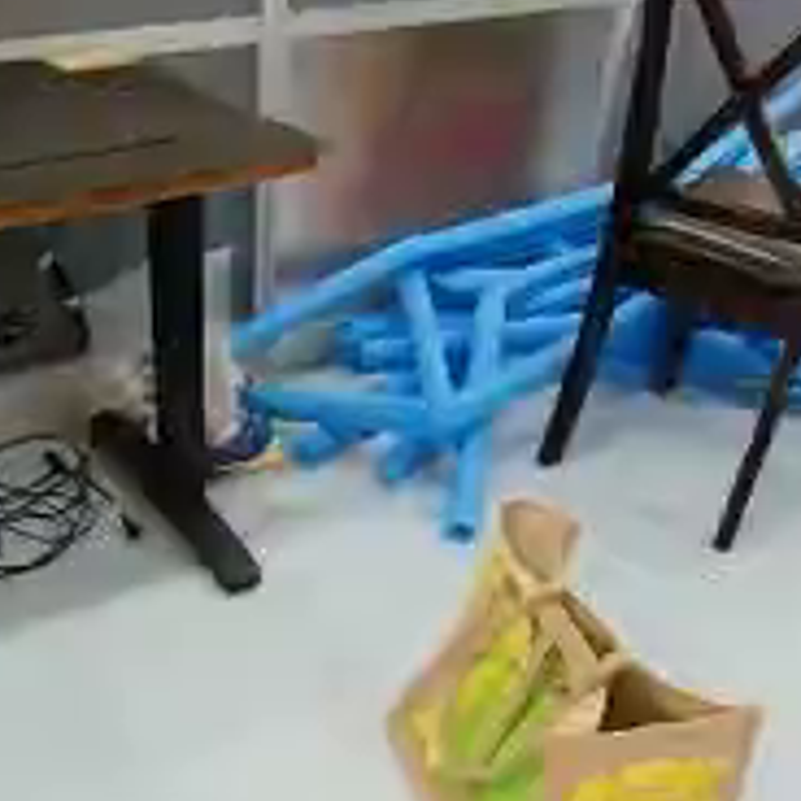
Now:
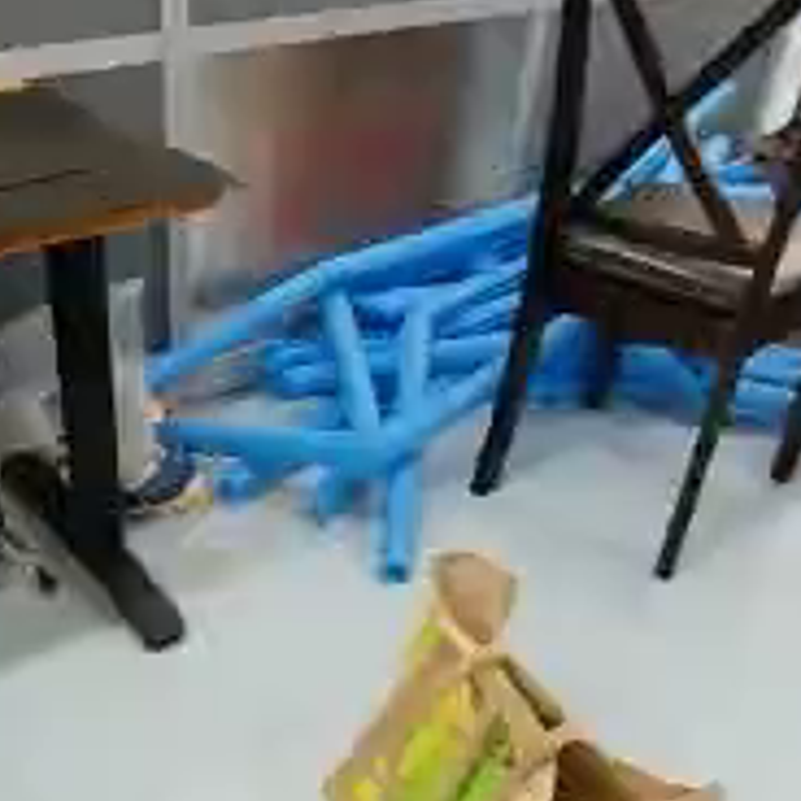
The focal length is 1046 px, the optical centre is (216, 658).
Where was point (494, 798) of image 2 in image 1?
[547, 721]
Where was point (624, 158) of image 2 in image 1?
[699, 142]
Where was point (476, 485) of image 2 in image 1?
[543, 456]
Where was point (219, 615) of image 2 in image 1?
[292, 565]
